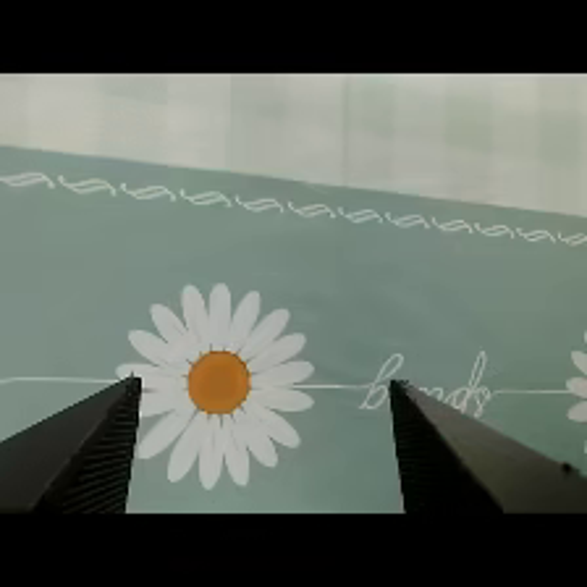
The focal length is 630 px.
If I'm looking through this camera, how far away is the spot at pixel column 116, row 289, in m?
Close to 0.364 m.
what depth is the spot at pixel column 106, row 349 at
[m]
0.359 m.
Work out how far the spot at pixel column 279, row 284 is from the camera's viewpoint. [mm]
Roughly 394 mm.
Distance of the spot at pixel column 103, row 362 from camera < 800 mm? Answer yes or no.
yes
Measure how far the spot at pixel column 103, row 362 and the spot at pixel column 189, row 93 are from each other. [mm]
Straight line: 174 mm.
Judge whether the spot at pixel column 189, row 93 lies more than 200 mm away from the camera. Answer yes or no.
yes
